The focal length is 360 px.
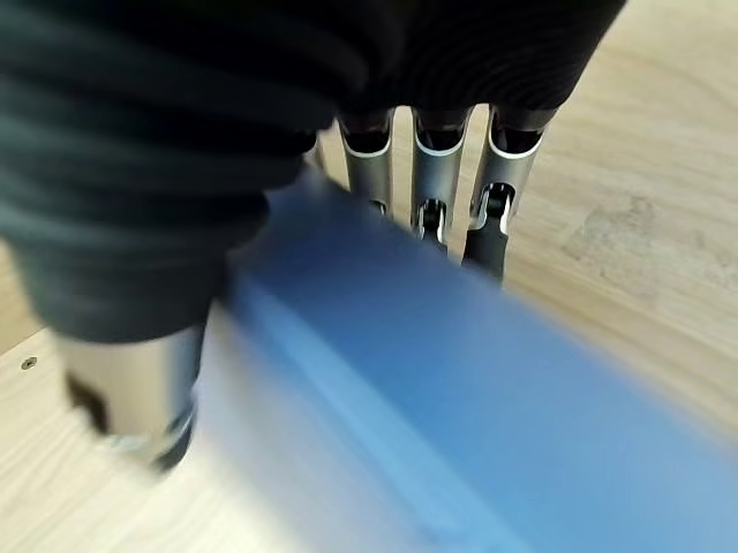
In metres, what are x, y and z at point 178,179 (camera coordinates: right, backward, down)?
(-0.023, -0.050, -0.016)

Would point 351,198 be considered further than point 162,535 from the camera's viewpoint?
No

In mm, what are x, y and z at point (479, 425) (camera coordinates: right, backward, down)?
(26, -74, 27)

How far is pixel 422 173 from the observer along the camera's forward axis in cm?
13.1

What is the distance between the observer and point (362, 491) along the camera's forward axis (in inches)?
3.46

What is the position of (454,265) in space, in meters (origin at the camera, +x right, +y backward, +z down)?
(0.028, -0.099, -0.008)

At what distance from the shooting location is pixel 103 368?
0.066m

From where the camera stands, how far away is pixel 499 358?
0.085 metres

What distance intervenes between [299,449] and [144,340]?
5.7 cm

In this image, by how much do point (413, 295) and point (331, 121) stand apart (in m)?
0.046

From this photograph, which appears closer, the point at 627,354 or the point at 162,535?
the point at 627,354

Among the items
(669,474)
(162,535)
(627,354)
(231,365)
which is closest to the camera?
(669,474)

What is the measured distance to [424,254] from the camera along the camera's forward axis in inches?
3.95

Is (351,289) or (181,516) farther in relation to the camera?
(181,516)

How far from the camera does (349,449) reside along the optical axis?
0.081 metres

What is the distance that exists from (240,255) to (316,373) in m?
0.034

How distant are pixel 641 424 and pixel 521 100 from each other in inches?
3.01

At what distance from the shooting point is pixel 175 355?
72mm

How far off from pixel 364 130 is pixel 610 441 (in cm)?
10.2

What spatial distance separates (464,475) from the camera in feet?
0.231

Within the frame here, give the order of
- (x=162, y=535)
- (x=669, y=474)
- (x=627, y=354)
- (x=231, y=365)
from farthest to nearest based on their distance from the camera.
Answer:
(x=162, y=535), (x=627, y=354), (x=231, y=365), (x=669, y=474)

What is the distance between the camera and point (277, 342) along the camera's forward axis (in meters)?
0.085

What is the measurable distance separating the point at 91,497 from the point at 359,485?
25.9 cm
